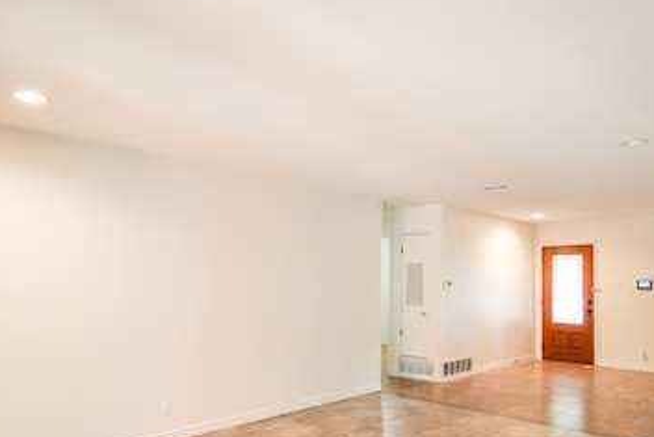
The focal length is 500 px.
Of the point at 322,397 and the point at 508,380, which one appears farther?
the point at 508,380

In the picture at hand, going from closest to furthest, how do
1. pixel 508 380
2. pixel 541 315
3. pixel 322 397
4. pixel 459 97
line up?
pixel 459 97
pixel 322 397
pixel 508 380
pixel 541 315

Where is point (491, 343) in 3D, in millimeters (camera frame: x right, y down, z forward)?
(2774, 2108, 7922)

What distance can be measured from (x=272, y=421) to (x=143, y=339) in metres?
1.62

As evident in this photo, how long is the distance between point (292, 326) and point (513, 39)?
4050 mm

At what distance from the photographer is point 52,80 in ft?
10.3

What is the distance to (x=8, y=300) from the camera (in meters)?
3.95

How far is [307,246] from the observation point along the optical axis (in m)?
5.84

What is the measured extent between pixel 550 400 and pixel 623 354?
10.1 ft

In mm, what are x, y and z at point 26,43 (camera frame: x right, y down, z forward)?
(-1405, -802, 2683)

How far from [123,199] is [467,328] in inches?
206

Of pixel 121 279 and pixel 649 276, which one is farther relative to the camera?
pixel 649 276

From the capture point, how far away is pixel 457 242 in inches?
294

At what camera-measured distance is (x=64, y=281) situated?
4202 mm

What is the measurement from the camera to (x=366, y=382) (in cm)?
634

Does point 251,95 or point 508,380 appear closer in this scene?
point 251,95

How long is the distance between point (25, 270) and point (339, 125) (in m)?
2.62

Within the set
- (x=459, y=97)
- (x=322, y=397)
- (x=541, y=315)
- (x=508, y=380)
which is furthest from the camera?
(x=541, y=315)

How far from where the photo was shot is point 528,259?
892 cm

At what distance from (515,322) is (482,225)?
2.00 meters

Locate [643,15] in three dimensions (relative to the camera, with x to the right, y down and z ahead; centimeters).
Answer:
(132, -83, 205)

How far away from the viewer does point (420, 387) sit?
6.59 m

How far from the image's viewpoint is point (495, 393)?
20.2ft
